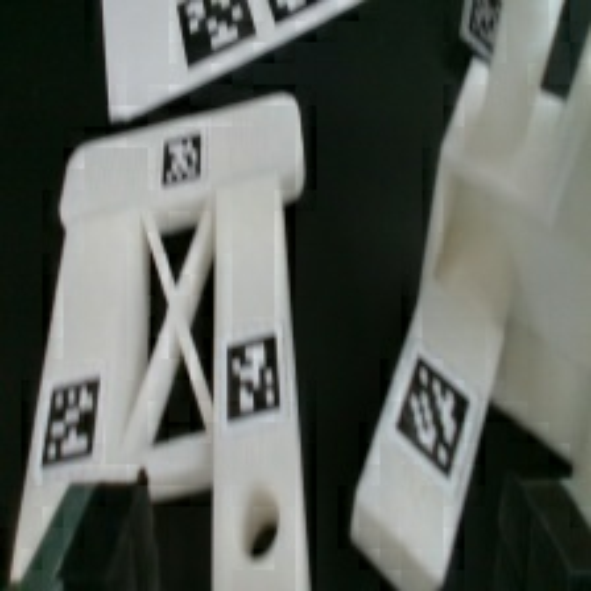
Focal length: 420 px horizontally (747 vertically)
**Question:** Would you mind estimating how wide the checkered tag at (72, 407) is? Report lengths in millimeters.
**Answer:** About 18 mm

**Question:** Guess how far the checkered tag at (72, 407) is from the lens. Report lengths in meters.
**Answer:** About 0.166 m

